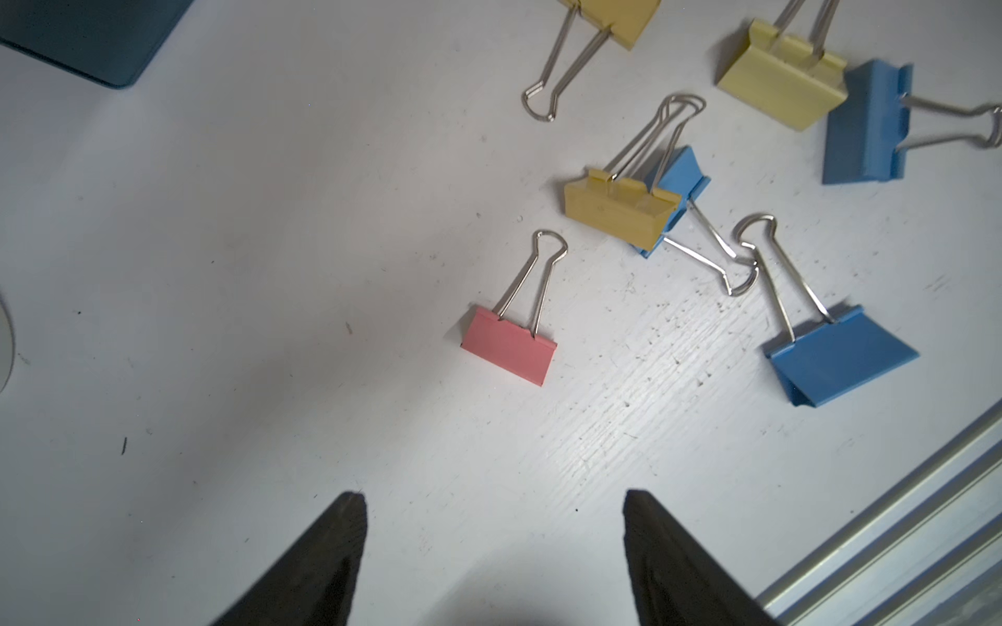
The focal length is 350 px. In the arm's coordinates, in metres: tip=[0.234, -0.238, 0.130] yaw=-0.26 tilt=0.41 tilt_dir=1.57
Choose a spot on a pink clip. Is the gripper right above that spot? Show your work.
Pink clip: pixel (496, 340)
Spot straight below the gripper: (516, 377)
Error right in the picture: about -0.012 m
Error up in the picture: about 0.024 m
Picture right, in the arm's axes = (cos(yaw), sin(yaw)) = (cos(-0.26), sin(-0.26)) = (0.966, -0.257)
Picture up, in the arm's axes = (-sin(yaw), cos(yaw)) = (0.257, 0.966)
Move = error right * picture right + error up * picture up = -0.012 * (0.966, -0.257) + 0.024 * (0.257, 0.966) = (-0.005, 0.026) m
New position = tip + move = (0.234, -0.238) + (-0.005, 0.026) = (0.229, -0.212) m
Length of the move = sqrt((-0.005)^2 + 0.026^2) = 0.026 m
Lined up (within 0.02 m)? 0.026 >= 0.02, so no
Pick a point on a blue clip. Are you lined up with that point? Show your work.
Blue clip: pixel (826, 361)
Spot straight below the gripper: (516, 377)
Error right in the picture: about 0.161 m
Error up in the picture: about 0.017 m
Picture right, in the arm's axes = (cos(yaw), sin(yaw)) = (cos(-0.26), sin(-0.26)) = (0.966, -0.257)
Picture up, in the arm's axes = (-sin(yaw), cos(yaw)) = (0.257, 0.966)
Move = error right * picture right + error up * picture up = 0.161 * (0.966, -0.257) + 0.017 * (0.257, 0.966) = (0.160, -0.025) m
New position = tip + move = (0.234, -0.238) + (0.160, -0.025) = (0.394, -0.263) m
Length of the move = sqrt(0.160^2 + (-0.025)^2) = 0.162 m
Lined up (within 0.02 m)? 0.162 >= 0.02, so no
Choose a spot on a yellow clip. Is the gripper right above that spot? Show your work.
Yellow clip: pixel (784, 76)
Spot straight below the gripper: (516, 377)
Error right in the picture: about 0.130 m
Error up in the picture: about 0.147 m
Picture right, in the arm's axes = (cos(yaw), sin(yaw)) = (cos(-0.26), sin(-0.26)) = (0.966, -0.257)
Picture up, in the arm's axes = (-sin(yaw), cos(yaw)) = (0.257, 0.966)
Move = error right * picture right + error up * picture up = 0.130 * (0.966, -0.257) + 0.147 * (0.257, 0.966) = (0.163, 0.109) m
New position = tip + move = (0.234, -0.238) + (0.163, 0.109) = (0.397, -0.129) m
Length of the move = sqrt(0.163^2 + 0.109^2) = 0.196 m
Lined up (within 0.02 m)? 0.196 >= 0.02, so no
